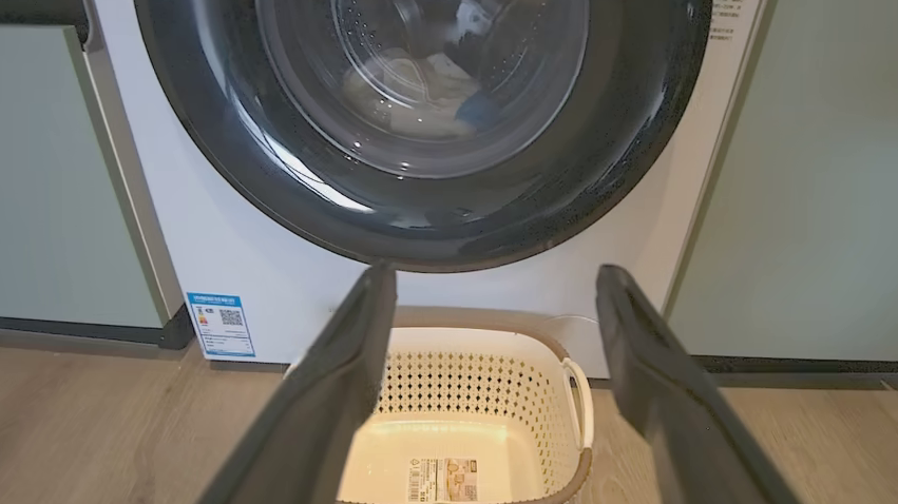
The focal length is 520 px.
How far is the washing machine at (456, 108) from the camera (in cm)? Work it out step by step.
True size ≈ 60.3 cm
Opposite edges: (125, 108), (728, 108)
Apparent size = 728 - 125 = 603 px
Depth = focal length * true size / apparent size = 520 * 60.3 / 603 = 52.0 cm
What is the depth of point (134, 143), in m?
0.537
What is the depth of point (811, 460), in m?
0.668
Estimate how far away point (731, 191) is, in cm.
56.4
